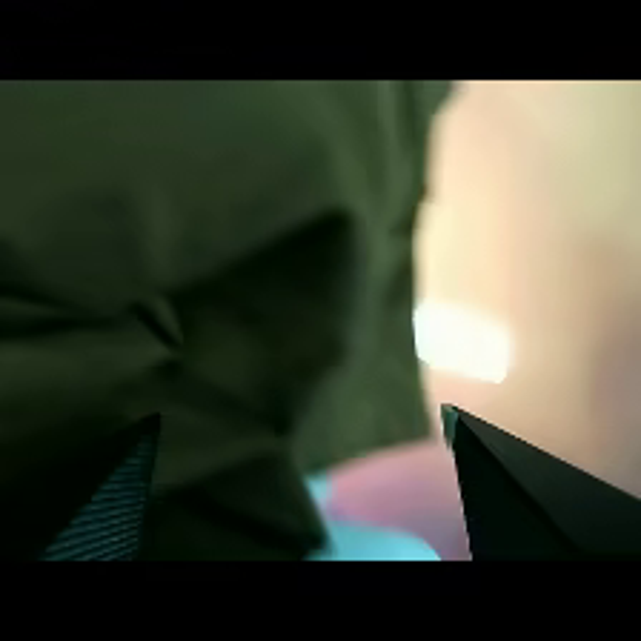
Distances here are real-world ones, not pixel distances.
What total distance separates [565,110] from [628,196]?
0.049 m

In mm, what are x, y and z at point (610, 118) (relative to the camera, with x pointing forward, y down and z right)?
(310, -96, 141)

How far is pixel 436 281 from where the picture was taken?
280 mm

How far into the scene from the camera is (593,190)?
30.7 centimetres

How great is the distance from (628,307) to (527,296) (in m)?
0.054

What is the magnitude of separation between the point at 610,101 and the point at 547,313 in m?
0.103

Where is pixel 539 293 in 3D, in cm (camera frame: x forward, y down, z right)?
(29.7, -1.7, 10.4)

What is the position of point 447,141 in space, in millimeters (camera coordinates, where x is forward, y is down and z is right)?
(282, -78, 61)

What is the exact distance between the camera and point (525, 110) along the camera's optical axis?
295 millimetres

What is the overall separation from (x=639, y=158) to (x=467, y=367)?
132mm

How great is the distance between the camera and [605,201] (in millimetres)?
309

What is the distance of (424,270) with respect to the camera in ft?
0.912

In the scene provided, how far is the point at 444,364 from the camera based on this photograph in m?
0.279

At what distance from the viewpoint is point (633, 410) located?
1.017ft

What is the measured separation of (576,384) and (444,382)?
66 millimetres

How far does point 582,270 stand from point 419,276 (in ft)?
0.270

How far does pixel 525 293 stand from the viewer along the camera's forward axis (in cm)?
29.4

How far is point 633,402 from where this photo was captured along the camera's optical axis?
1.018ft
